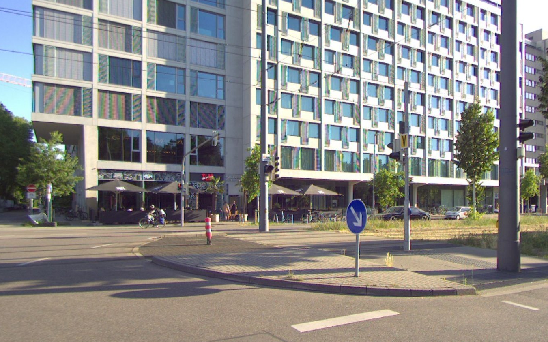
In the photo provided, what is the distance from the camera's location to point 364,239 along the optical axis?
43.4ft

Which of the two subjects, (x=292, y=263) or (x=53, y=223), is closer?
(x=292, y=263)

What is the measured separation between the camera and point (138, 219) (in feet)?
108

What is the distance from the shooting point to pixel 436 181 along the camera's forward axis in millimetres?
58303

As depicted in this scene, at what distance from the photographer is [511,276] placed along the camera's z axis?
745 centimetres

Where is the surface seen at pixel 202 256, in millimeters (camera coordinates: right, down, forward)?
(-1508, 1738, 8397)

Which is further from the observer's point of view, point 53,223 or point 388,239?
point 53,223

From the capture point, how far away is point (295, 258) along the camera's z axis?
8.25m

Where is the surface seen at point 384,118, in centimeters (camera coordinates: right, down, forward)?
(1419, -647, 5167)

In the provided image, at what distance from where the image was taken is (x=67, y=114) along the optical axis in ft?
116

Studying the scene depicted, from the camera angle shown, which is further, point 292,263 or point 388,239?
point 388,239

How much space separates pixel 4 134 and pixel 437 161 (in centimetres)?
8085

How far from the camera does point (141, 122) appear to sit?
1510 inches

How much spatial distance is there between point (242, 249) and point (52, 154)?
26521mm

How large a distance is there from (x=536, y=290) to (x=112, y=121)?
3663 centimetres

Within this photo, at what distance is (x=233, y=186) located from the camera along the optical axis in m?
42.5

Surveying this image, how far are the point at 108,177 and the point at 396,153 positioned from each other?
94.1 ft

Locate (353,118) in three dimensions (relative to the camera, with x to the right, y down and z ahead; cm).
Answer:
(957, -606, 4852)

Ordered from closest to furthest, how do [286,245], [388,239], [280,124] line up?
[286,245]
[388,239]
[280,124]

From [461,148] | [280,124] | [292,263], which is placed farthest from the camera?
[280,124]

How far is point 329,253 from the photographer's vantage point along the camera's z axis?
917 cm

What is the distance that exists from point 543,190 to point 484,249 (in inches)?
2789

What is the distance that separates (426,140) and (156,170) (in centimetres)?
3646
